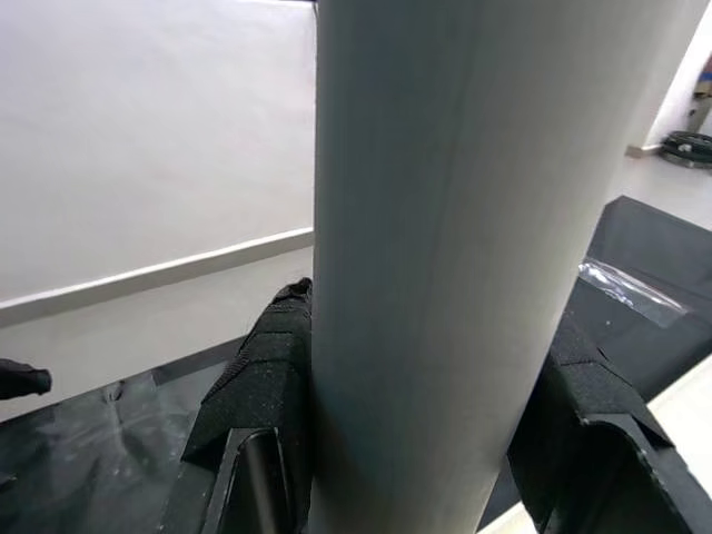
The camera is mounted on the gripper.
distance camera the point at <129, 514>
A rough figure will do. Approximately 0.22 m
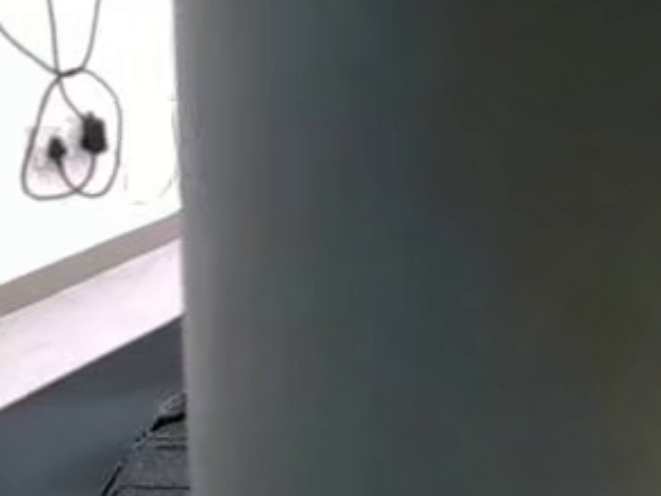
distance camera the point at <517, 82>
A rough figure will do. Approximately 0.04 m
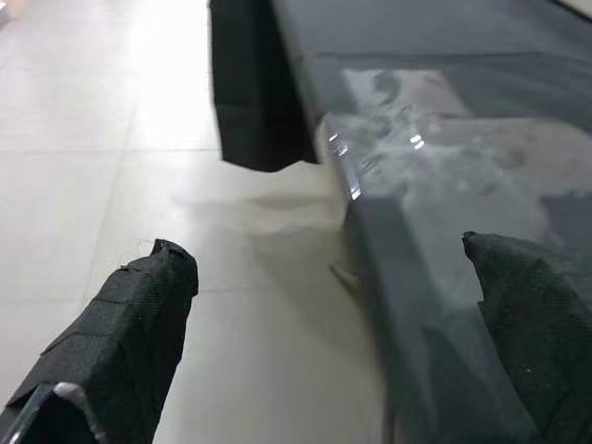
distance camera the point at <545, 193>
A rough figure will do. Approximately 0.17 m
